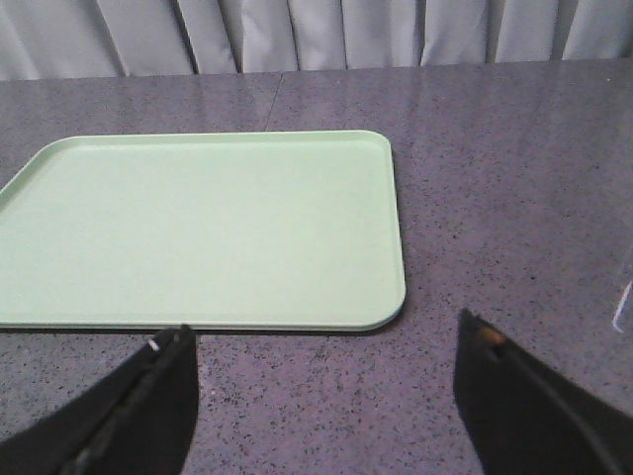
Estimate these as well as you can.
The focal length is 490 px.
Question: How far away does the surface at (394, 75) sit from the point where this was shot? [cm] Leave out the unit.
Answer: 66.2

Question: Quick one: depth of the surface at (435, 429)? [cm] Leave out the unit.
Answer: 27.4

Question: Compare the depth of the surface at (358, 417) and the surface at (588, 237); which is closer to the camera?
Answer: surface at (358, 417)

